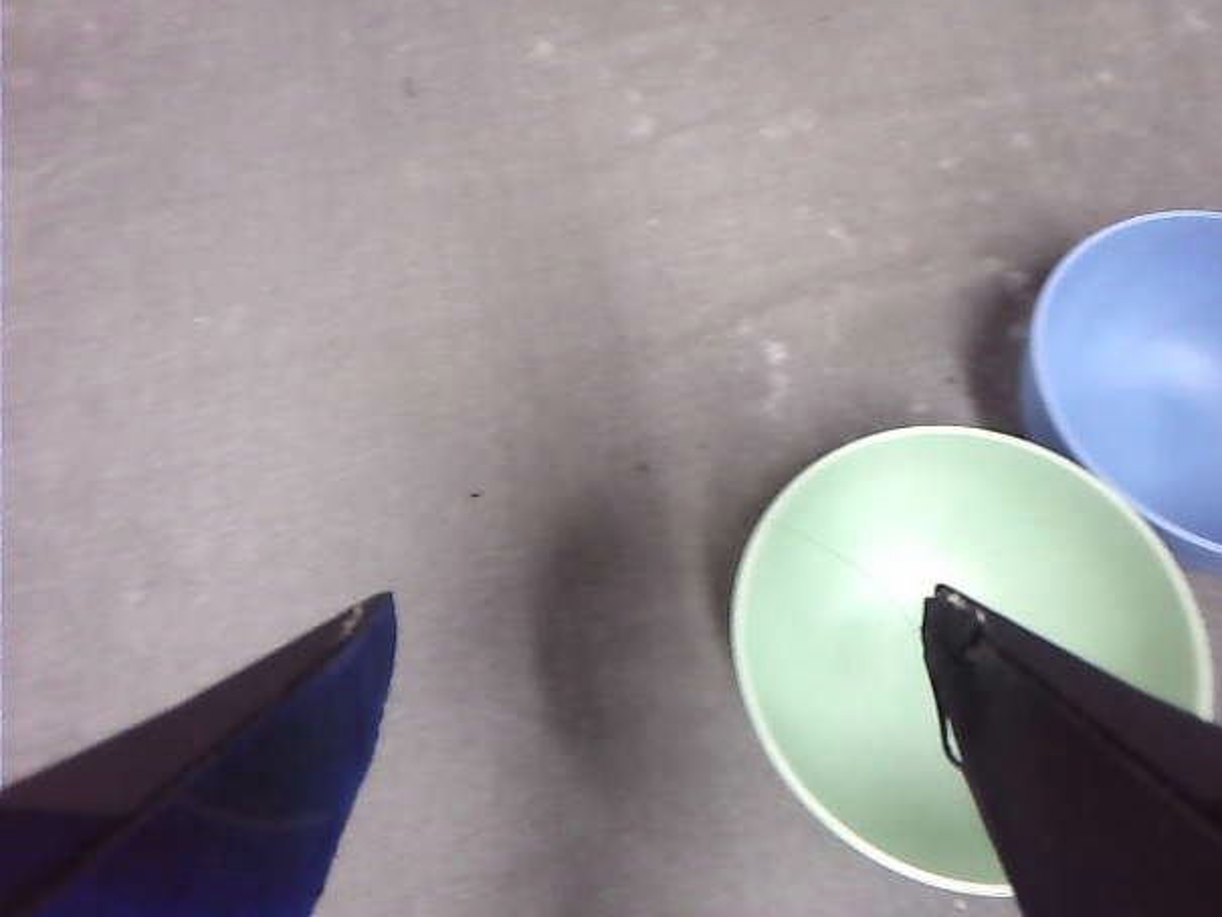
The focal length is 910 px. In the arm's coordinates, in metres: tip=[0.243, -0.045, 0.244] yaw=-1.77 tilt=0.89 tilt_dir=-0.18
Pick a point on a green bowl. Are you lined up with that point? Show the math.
Green bowl: pixel (909, 512)
Where the gripper would land if lowered straight down: (679, 833)
Offset right in the image ≈ 0.092 m
Offset up in the image ≈ 0.110 m
Image right, in the arm's axes = (cos(yaw), sin(yaw)) = (cos(-1.77), sin(-1.77)) = (-0.198, -0.980)
Image up, in the arm's axes = (-sin(yaw), cos(yaw)) = (0.980, -0.198)
Move = offset right × image right + offset up × image up = 0.092 × (-0.198, -0.980) + 0.110 × (0.980, -0.198) = (0.090, -0.112) m
Goal = tip + move = (0.243, -0.045) + (0.090, -0.112) = (0.333, -0.157) m
Distance to move = √(0.090² + (-0.112)²) = 0.144 m
Lined up (within 0.02 m)? 0.144 ≥ 0.02, so no
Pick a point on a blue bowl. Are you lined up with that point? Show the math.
Blue bowl: pixel (1160, 342)
Where the gripper would land if lowered straight down: (679, 833)
Offset right in the image ≈ 0.220 m
Offset up in the image ≈ 0.199 m
Image right, in the arm's axes = (cos(yaw), sin(yaw)) = (cos(-1.77), sin(-1.77)) = (-0.198, -0.980)
Image up, in the arm's axes = (-sin(yaw), cos(yaw)) = (0.980, -0.198)
Move = offset right × image right + offset up × image up = 0.220 × (-0.198, -0.980) + 0.199 × (0.980, -0.198) = (0.151, -0.255) m
Goal = tip + move = (0.243, -0.045) + (0.151, -0.255) = (0.394, -0.300) m
Distance to move = √(0.151² + (-0.255)²) = 0.296 m
Lined up (within 0.02 m)? 0.296 ≥ 0.02, so no
